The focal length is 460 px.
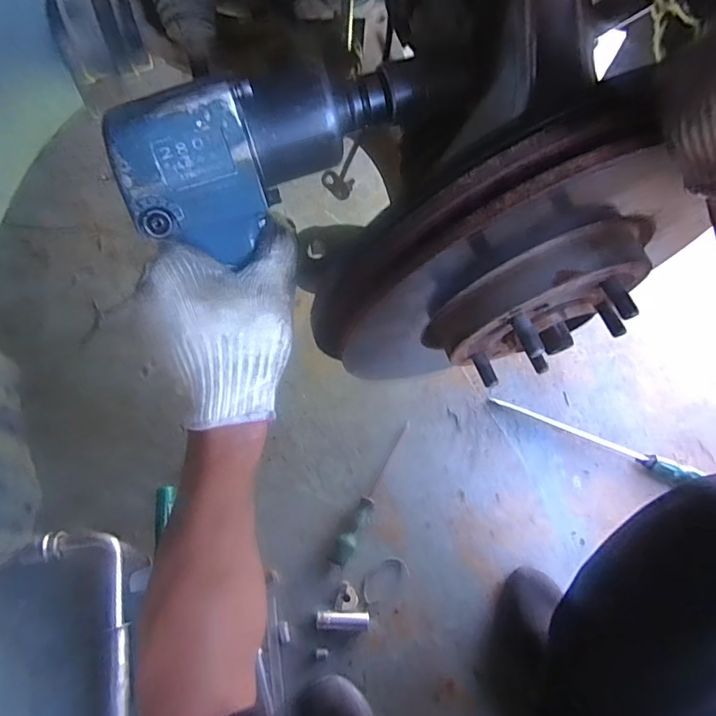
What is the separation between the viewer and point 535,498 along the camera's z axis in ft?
2.520

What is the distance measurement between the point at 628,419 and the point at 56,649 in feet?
3.290

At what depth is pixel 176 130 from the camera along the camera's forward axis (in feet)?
0.773

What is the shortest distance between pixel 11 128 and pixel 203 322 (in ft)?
1.039

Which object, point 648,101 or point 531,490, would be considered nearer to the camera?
point 648,101

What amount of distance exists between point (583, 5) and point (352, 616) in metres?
0.739

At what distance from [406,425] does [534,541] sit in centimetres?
26.9

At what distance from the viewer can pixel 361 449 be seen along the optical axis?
2.583 feet

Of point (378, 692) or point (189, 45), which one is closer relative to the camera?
point (189, 45)

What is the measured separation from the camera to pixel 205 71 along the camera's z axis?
1.479 ft

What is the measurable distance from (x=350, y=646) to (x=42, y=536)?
49.3cm

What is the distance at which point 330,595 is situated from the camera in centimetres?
71.9

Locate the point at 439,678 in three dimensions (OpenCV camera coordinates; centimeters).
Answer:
(11.9, 47.1, 68.6)

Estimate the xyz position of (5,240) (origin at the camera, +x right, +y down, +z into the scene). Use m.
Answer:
(-0.670, -0.223, 0.875)

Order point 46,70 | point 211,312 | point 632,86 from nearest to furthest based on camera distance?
point 632,86 < point 211,312 < point 46,70

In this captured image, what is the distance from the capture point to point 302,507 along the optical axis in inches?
29.96

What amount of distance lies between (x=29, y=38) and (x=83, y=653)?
2.623 ft

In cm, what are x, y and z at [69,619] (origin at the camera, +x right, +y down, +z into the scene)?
(-44.5, 40.3, 71.6)

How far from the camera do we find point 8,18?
1.188 feet

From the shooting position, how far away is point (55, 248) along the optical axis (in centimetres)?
88.3

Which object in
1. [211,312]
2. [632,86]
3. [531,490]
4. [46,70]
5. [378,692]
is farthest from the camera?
[531,490]

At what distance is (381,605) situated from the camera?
28.17 inches
